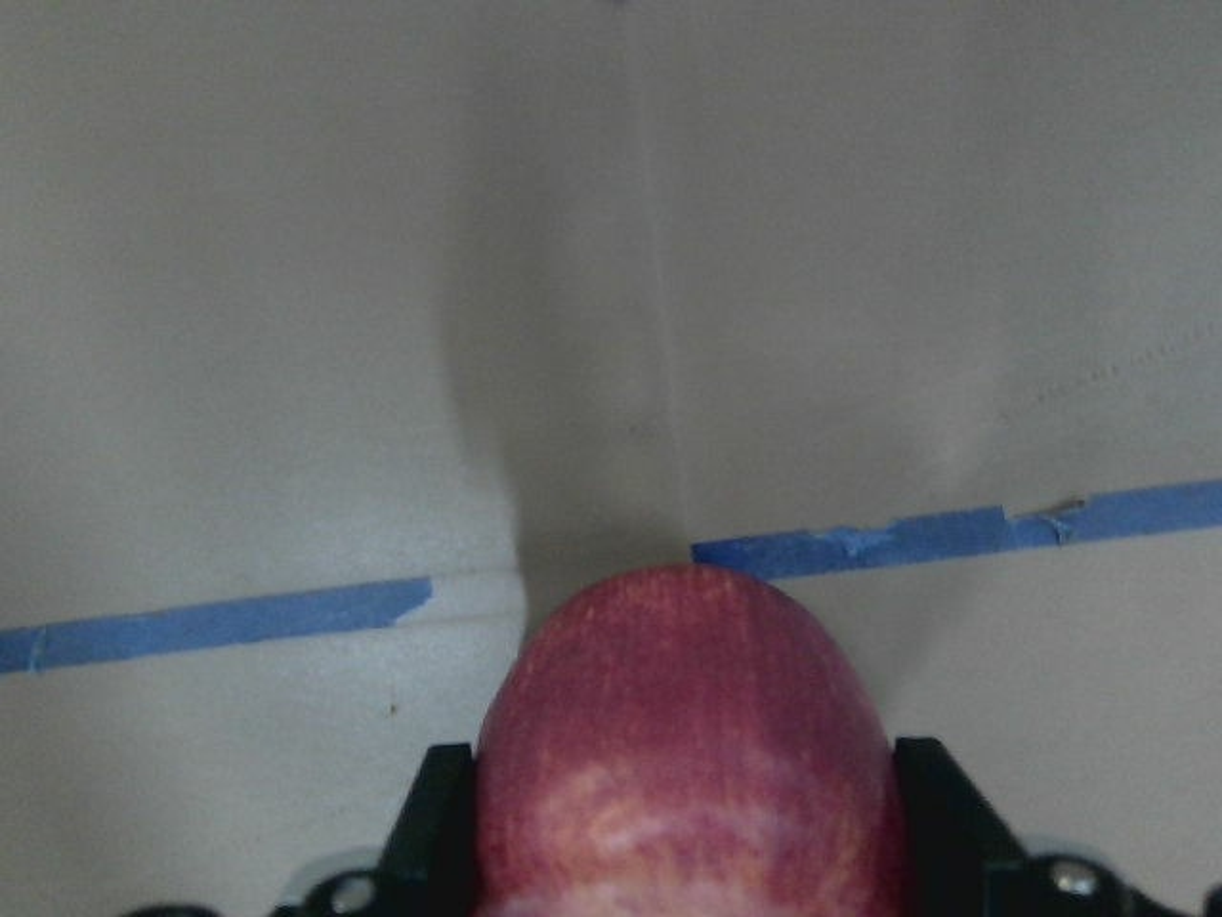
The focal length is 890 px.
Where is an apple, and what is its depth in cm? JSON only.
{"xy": [684, 755], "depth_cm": 12.7}
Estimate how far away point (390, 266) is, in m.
0.150
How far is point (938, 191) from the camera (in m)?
0.145
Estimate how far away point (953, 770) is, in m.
0.137
